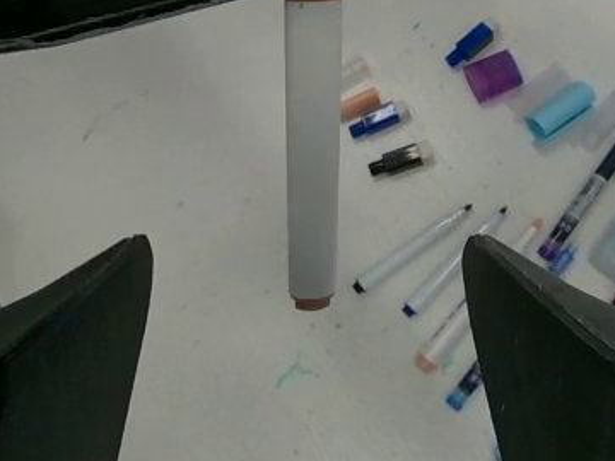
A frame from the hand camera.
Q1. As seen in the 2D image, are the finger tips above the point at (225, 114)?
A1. No.

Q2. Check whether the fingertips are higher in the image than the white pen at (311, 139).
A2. No.

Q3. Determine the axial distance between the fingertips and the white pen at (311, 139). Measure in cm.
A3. 1.4 cm or so.

